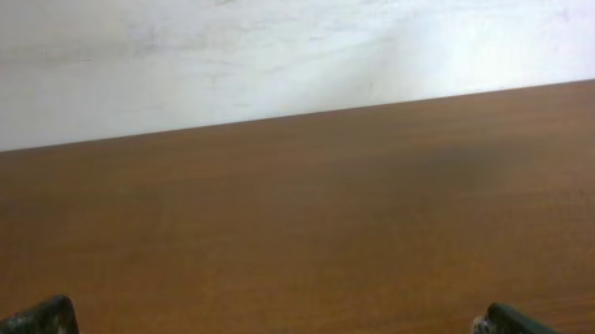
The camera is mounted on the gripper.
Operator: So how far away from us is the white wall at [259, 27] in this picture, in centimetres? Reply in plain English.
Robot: Along the camera's viewing axis, the white wall at [259, 27] is 57 centimetres out.
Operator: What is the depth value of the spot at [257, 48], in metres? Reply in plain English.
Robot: From the lens, the spot at [257, 48] is about 0.58 metres away.
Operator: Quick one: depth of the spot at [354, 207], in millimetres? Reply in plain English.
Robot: Seen from the camera, the spot at [354, 207] lies at a depth of 414 millimetres.
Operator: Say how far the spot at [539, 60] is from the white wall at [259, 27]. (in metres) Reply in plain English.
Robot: Taking depth into account, the spot at [539, 60] and the white wall at [259, 27] are 0.40 metres apart.
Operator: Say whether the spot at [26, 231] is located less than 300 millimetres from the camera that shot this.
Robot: No
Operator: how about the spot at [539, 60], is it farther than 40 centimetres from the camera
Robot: Yes
